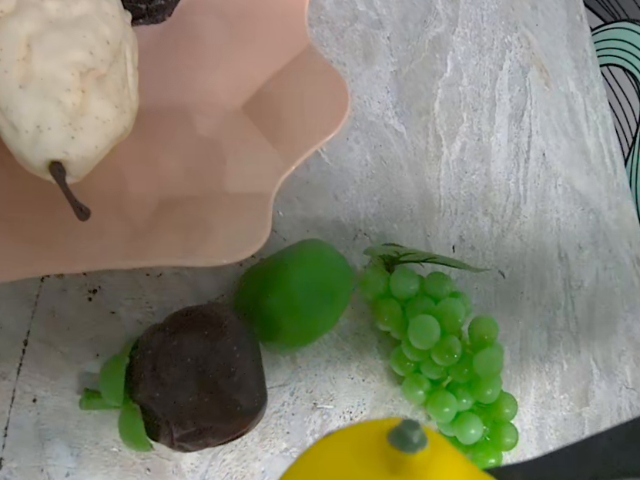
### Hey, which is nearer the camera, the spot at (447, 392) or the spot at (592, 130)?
spot at (447, 392)

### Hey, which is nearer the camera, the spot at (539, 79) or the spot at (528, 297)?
spot at (528, 297)

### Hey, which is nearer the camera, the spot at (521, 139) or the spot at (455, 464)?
spot at (455, 464)

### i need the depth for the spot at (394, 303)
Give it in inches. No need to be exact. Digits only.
12

